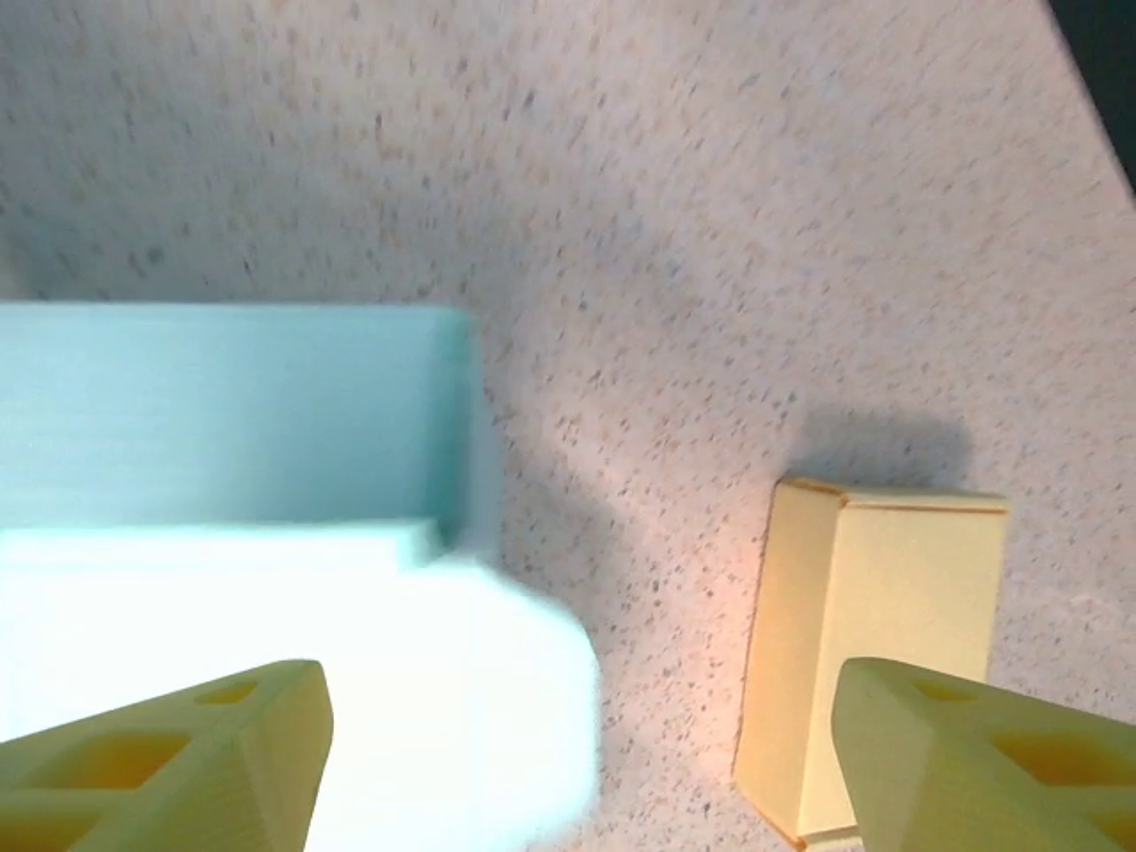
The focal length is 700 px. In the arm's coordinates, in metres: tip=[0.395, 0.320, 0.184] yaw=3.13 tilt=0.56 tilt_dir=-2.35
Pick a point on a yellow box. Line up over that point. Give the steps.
Yellow box: pixel (874, 638)
Going straight down, the gripper lands at: (387, 500)
Offset right in the picture ≈ 0.194 m
Offset up in the picture ≈ -0.068 m
Picture right, in the arm's axes = (cos(yaw), sin(yaw)) = (cos(3.13), sin(3.13)) = (-1.000, 0.012)
Picture up, in the arm's axes = (-sin(yaw), cos(yaw)) = (-0.012, -1.000)
Move = offset right × picture right + offset up × picture up = 0.194 × (-1.000, 0.012) + (-0.068) × (-0.012, -1.000) = (-0.193, 0.070) m
Goal = tip + move = (0.395, 0.320) + (-0.193, 0.070) = (0.202, 0.390) m
Distance to move = √((-0.193)² + 0.070²) = 0.205 m
Lined up to begin with (within 0.02 m)? 0.205 ≥ 0.02, so no
